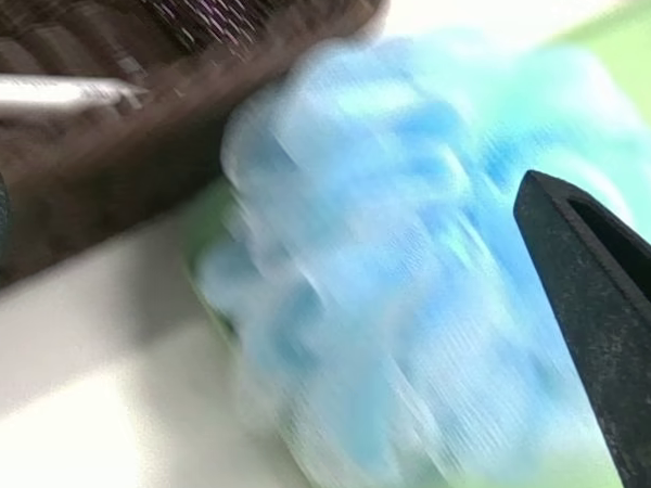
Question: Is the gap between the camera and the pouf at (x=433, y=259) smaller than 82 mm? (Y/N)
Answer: N

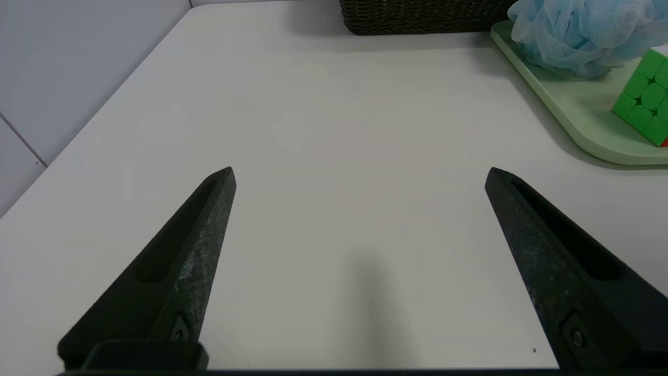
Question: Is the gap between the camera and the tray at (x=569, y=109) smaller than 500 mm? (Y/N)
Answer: Y

